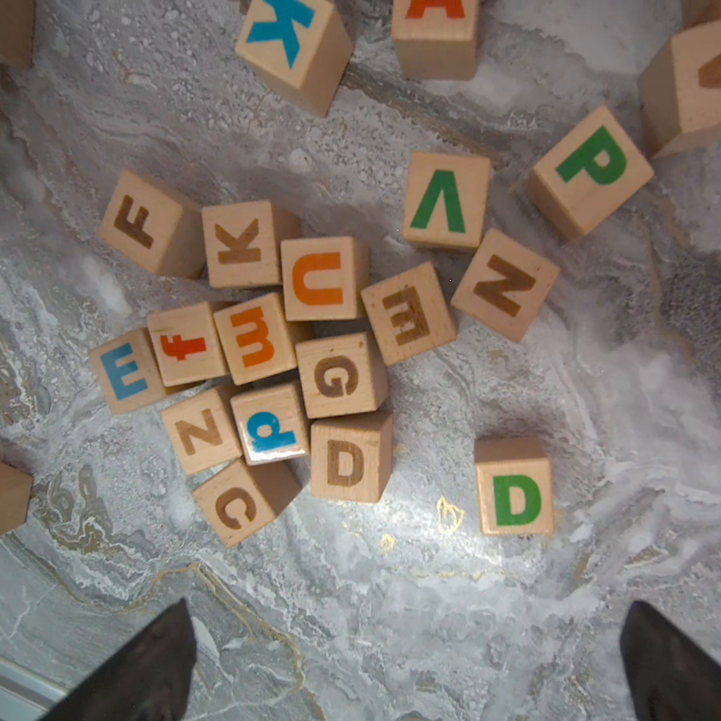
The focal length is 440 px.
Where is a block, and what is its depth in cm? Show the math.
Location: (592, 171)
Opposite edges: (559, 142), (617, 208)
Span in pixels = √((617 - 559)² + (208 - 142)²) = 88 px
Actual span ≈ 2.9 cm
Depth = focal length · actual span / span in pixels = 440 · 2.9 / 88 = 14.5 cm
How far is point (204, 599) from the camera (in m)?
0.236
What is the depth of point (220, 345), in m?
0.182
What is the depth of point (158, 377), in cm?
18.7
